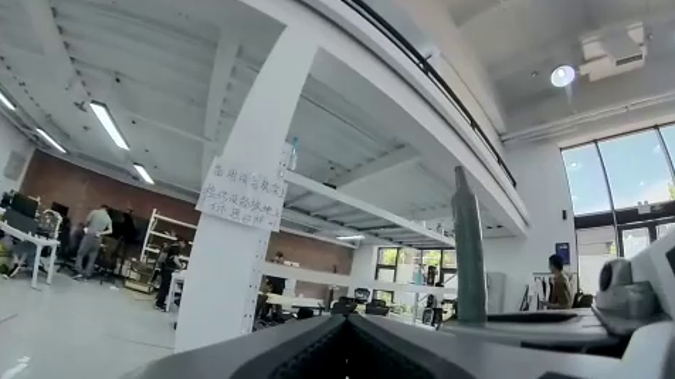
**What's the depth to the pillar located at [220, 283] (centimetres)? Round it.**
around 64 centimetres

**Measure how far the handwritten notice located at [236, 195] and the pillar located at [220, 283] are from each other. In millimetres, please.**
around 307 millimetres

